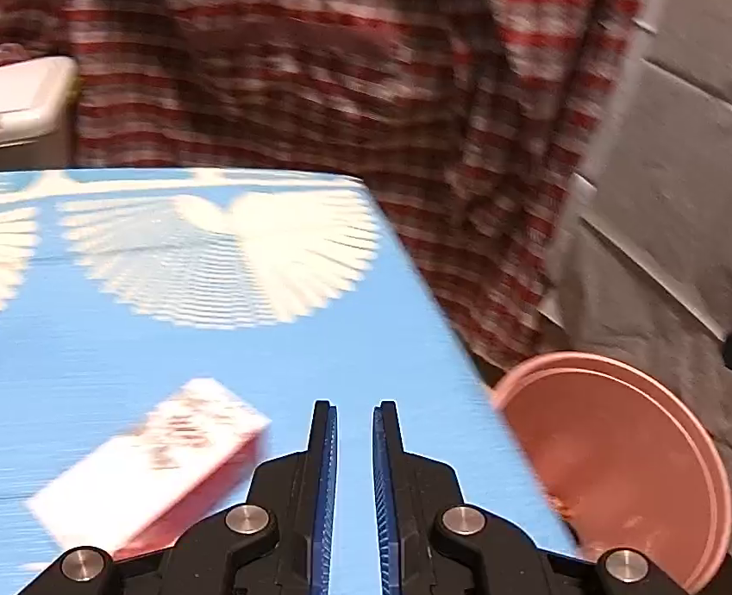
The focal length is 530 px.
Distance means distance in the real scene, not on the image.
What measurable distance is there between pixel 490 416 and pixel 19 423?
11.53 inches

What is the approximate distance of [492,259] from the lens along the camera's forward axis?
0.728m

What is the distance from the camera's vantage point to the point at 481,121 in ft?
1.886

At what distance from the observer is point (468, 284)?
0.785 m

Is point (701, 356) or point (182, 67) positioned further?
point (182, 67)

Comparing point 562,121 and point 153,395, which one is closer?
point 153,395

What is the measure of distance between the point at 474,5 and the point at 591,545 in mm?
610

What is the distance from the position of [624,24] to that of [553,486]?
1.682 feet

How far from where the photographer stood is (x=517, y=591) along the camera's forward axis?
6.2 cm

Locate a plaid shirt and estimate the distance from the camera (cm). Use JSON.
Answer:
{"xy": [347, 7], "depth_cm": 58.4}

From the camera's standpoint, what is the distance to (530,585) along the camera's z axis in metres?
0.064

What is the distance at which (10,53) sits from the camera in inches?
22.09

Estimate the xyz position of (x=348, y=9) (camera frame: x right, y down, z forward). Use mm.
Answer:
(-20, -353, 584)

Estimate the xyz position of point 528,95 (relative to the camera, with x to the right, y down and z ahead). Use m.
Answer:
(0.172, -0.211, 0.512)

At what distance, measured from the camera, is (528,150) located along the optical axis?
57.1 centimetres

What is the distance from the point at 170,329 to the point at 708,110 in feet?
1.602

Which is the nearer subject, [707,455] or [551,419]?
[707,455]

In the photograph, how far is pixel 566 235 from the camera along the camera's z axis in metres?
0.582
